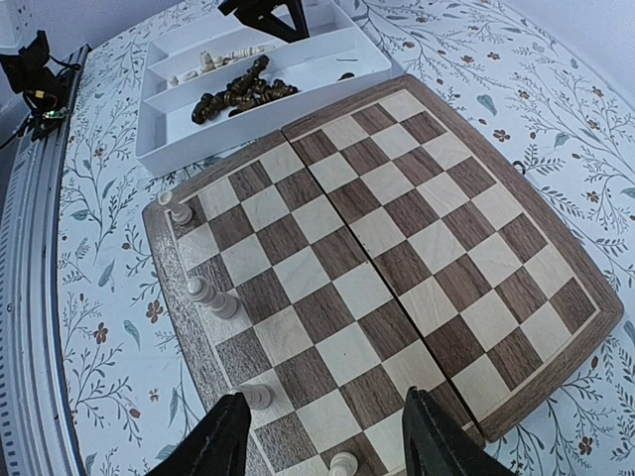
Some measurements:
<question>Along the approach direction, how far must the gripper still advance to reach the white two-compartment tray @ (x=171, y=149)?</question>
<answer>235 mm</answer>
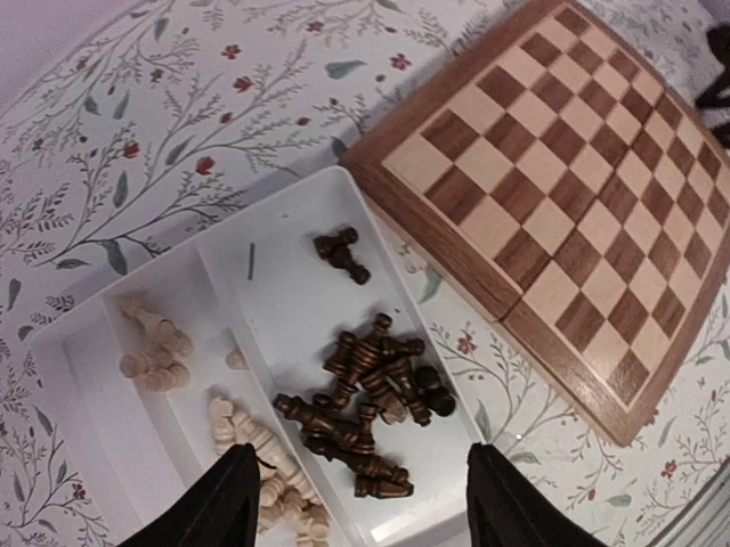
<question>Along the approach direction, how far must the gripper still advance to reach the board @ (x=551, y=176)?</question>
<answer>181 mm</answer>
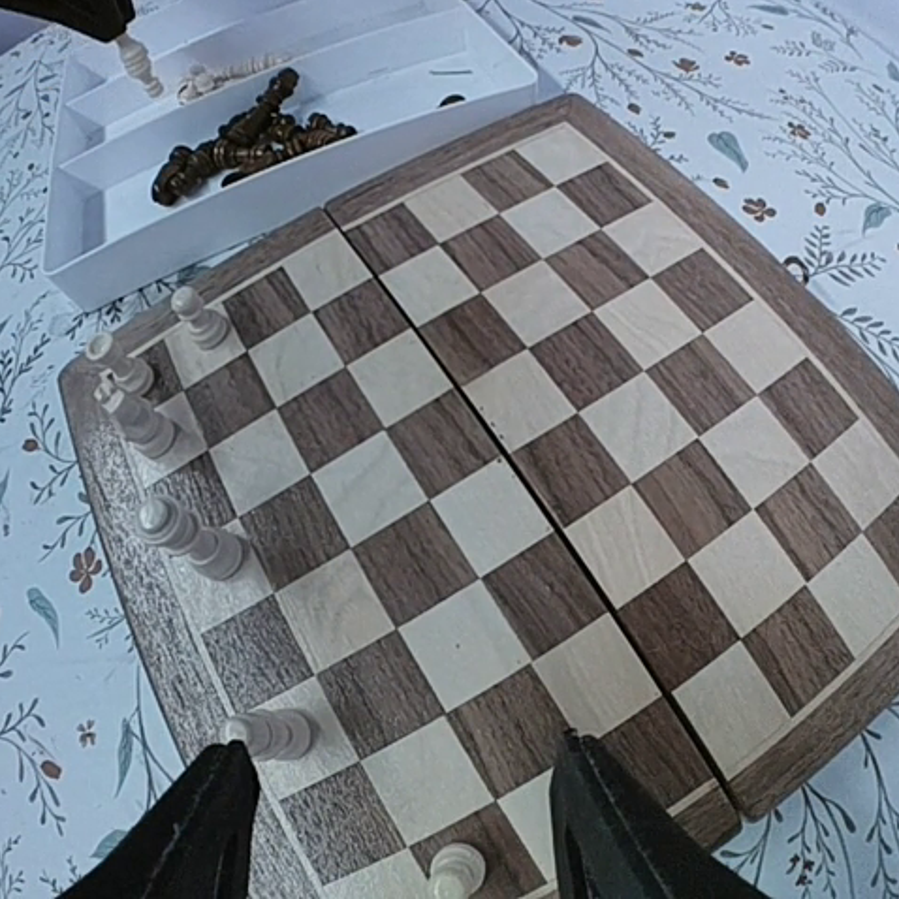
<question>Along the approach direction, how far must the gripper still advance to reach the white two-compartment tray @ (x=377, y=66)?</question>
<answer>342 mm</answer>
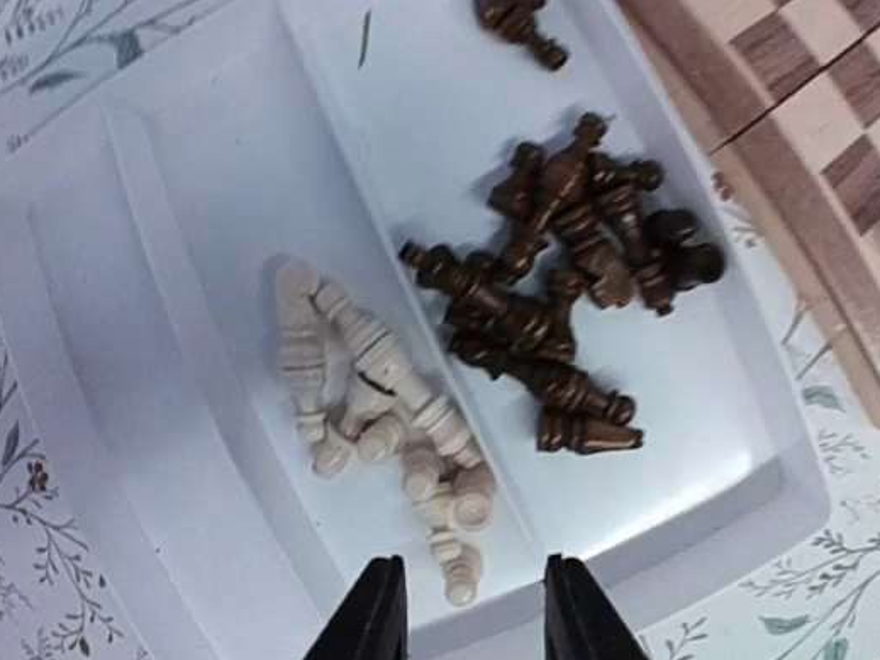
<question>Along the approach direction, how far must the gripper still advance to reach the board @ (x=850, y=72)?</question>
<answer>141 mm</answer>
